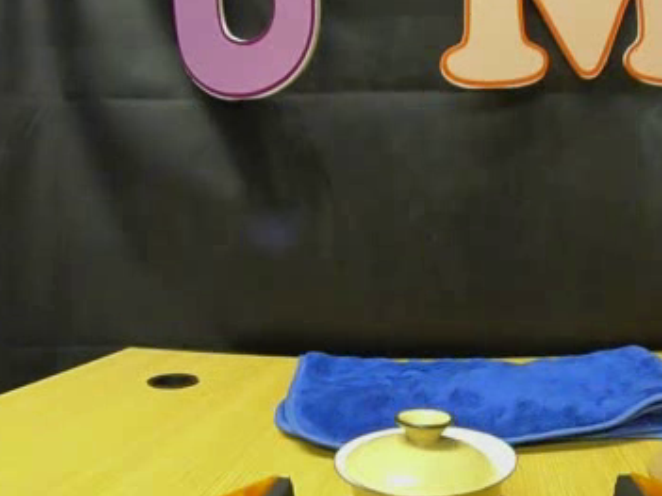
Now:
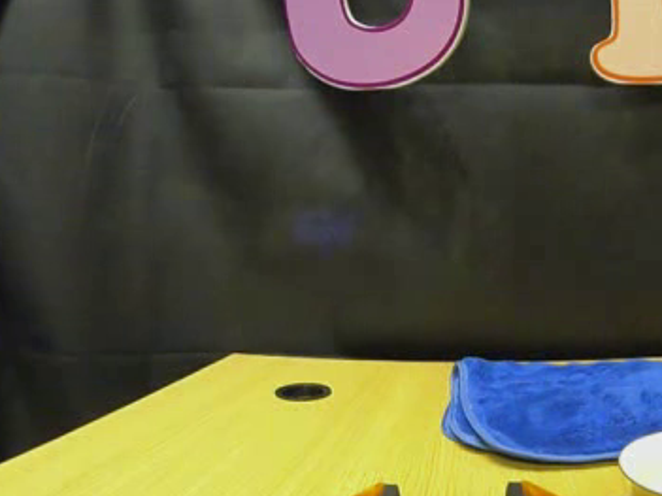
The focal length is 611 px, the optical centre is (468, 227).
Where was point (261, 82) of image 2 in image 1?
[152, 93]
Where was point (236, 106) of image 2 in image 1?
[130, 116]
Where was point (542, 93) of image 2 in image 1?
[401, 99]
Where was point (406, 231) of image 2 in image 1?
[277, 232]
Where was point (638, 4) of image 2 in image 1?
[491, 9]
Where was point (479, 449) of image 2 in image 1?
[293, 437]
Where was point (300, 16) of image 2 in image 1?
[186, 30]
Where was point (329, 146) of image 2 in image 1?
[211, 153]
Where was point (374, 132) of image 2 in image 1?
[249, 140]
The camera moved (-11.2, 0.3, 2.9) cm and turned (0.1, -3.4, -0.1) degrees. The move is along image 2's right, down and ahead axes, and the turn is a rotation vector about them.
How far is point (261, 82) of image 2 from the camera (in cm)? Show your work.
In image 1: (152, 93)
Lens distortion: too large to triangulate
Depth by eye ≈ 65.5 cm
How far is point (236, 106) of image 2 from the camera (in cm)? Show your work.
In image 1: (130, 116)
Lens distortion: too large to triangulate
Depth by eye ≈ 65.4 cm
